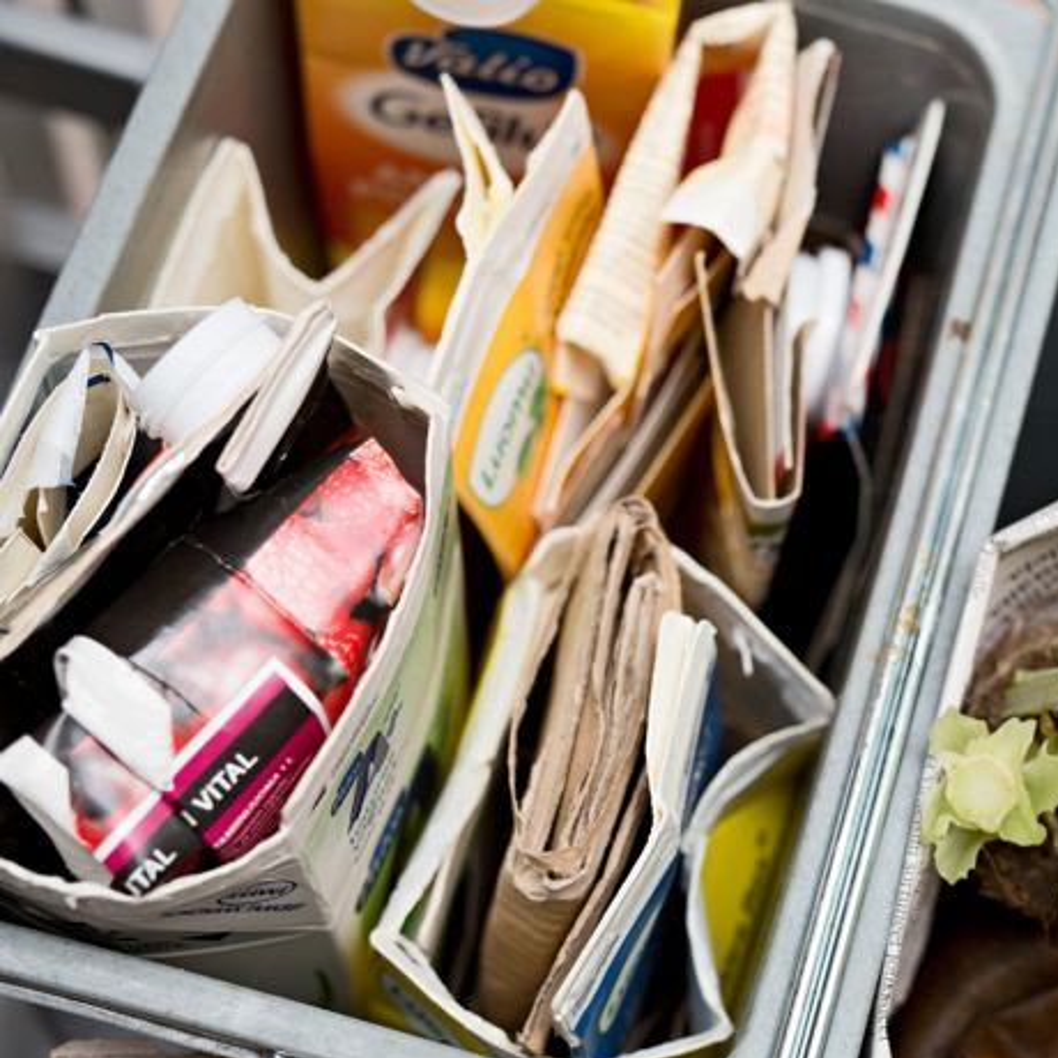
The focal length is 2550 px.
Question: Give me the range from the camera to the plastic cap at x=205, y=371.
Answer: 403 mm.

